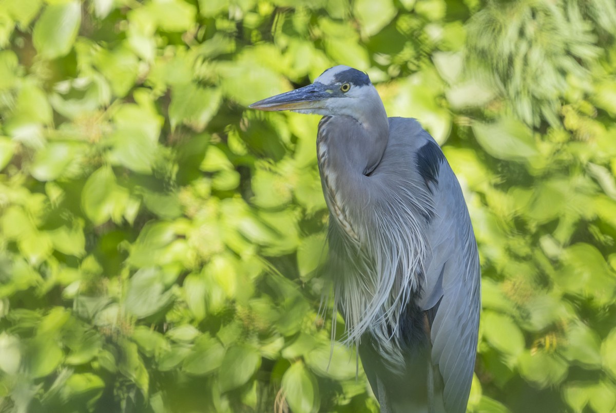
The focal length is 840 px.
**Question:** Compute the depth of the green leaf located at (506, 139) in camera coordinates.
[A] 2.59 m
[B] 0.93 m
[C] 1.55 m
**Answer:** C

**Question:** width of the green leaf located at (506, 139)?
[A] 0.04 m
[B] 0.08 m
**Answer:** B

**Question:** Could you tell me how long the green leaf located at (506, 139) is in the real world?
[A] 0.13 m
[B] 0.03 m
[C] 0.25 m
[D] 0.06 m
**Answer:** A

